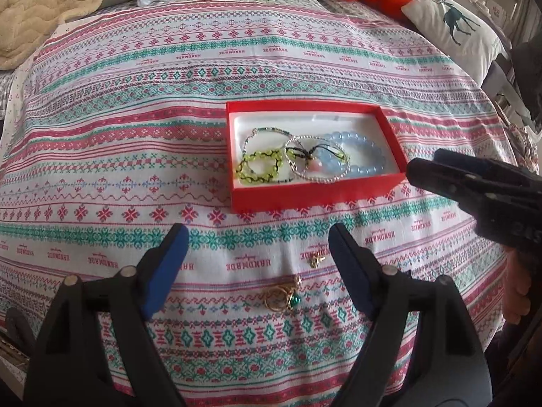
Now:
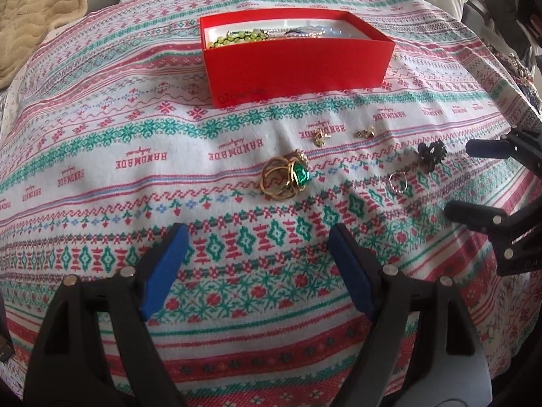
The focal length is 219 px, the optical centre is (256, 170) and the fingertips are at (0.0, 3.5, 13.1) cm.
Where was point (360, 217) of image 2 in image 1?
[326, 326]
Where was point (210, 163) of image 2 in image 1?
[227, 273]
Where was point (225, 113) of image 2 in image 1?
[242, 224]
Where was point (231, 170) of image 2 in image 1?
[243, 281]
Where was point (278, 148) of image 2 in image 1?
[281, 268]
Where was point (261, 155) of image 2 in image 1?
[268, 272]
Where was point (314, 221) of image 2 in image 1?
[295, 324]
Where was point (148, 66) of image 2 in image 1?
[166, 134]
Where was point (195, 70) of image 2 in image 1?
[214, 151]
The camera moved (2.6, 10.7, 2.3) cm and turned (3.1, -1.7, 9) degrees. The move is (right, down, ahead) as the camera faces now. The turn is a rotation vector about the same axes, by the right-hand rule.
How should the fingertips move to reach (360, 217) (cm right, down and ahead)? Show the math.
Match in image 1: (326, 326)
Lens distortion: too large to triangulate
Estimated depth ~ 11.7 cm
Right of the camera ~ 6.1 cm
Down from the camera ~ 2.7 cm
Offset = (right, down, depth) - fingertips = (6.1, 2.7, 11.7) - (0.0, 3.5, 13.1) = (6.1, -0.8, -1.4) cm
Between the fingers? no
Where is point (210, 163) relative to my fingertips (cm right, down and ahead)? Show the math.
Match in image 1: (227, 273)
Lens distortion: too large to triangulate
Estimated depth ~ 14.6 cm
Right of the camera = (x - centre x) * depth / focal length = (210 - 256) * 14.6 / 219 = -3.1 cm
Down from the camera = (y - centre y) * depth / focal length = (163 - 170) * 14.6 / 219 = -0.5 cm
Offset = (right, down, depth) - fingertips = (-3.1, -0.5, 14.6) - (0.0, 3.5, 13.1) = (-3.1, -4.0, 1.5) cm
Between the fingers? no
